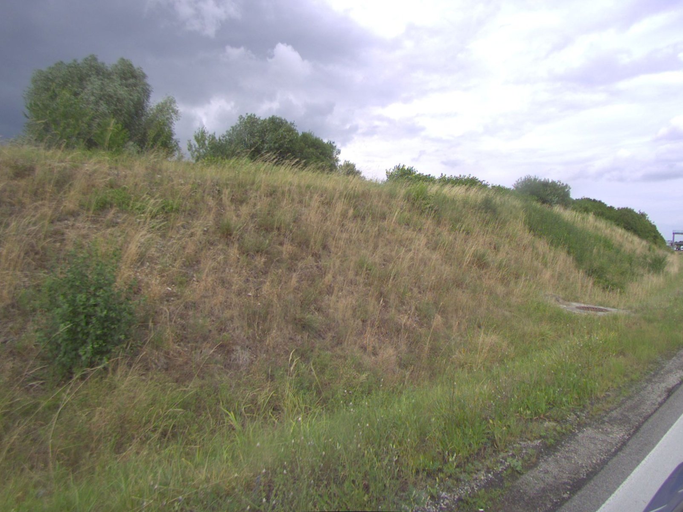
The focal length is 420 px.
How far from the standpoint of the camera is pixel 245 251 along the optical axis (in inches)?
293

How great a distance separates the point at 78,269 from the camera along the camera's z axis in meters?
4.79

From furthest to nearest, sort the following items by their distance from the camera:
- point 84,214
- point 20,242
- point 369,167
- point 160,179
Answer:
point 369,167
point 160,179
point 84,214
point 20,242

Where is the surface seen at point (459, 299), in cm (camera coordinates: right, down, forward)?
(263, 93, 939)

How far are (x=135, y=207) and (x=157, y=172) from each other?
1920mm

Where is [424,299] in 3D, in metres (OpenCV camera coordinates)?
(1.69, 0.84, 8.51)

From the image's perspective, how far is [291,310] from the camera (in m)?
6.79

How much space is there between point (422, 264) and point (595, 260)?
41.6 feet

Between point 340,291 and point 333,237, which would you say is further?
point 333,237

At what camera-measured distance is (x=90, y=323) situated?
447 cm

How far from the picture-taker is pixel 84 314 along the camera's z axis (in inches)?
177

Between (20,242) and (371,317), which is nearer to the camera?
(20,242)

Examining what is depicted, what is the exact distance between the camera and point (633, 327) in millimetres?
7998

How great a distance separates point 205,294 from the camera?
6.39 metres

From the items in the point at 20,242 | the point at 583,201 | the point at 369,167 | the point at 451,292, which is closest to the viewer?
the point at 20,242

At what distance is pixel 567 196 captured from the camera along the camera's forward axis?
196 ft

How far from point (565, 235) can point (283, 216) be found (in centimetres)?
1491

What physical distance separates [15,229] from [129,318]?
2761 millimetres

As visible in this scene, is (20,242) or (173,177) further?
(173,177)

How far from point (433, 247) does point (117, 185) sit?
7.74 m

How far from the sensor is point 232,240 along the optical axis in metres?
7.72

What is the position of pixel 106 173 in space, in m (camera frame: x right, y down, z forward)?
(-4.20, -1.42, 7.74)

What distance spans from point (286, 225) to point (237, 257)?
1.70 metres
